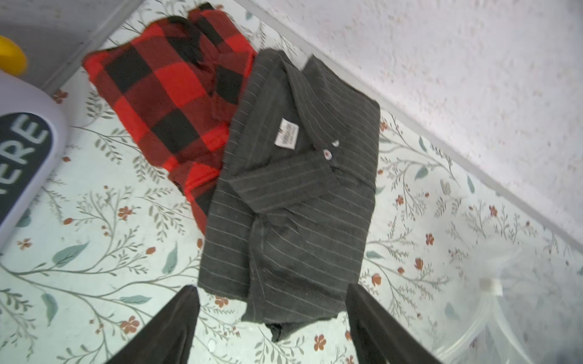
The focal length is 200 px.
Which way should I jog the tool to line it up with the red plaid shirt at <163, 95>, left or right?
The side of the gripper that the red plaid shirt at <163, 95> is on is the left.
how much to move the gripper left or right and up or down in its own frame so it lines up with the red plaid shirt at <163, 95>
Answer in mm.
The alignment correction needed for the red plaid shirt at <163, 95> in the gripper's frame is 120 mm to the left and 66 mm up.
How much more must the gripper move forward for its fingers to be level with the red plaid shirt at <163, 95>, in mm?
Projected onto the approach axis, the distance from the fingertips to the red plaid shirt at <163, 95> comes to 170 mm.
